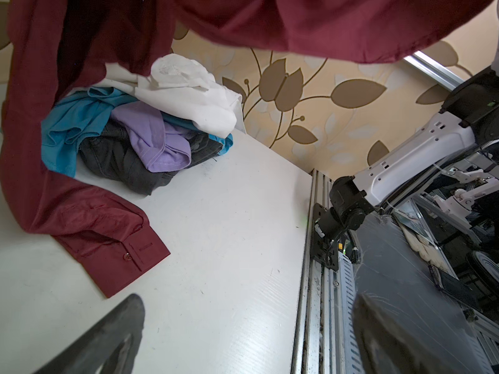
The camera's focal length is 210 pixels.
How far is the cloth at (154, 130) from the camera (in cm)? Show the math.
Real size ≈ 13.4 cm
Endpoints: (135, 102), (181, 168)
Size in pixels = √((181 - 135)² + (168 - 102)²) = 80 px
Distance from the camera = focal length · real size / size in pixels = 210 · 13.4 / 80 = 35.2 cm
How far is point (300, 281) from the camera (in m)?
0.411
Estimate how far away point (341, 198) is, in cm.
48.1
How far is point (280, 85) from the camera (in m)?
0.713
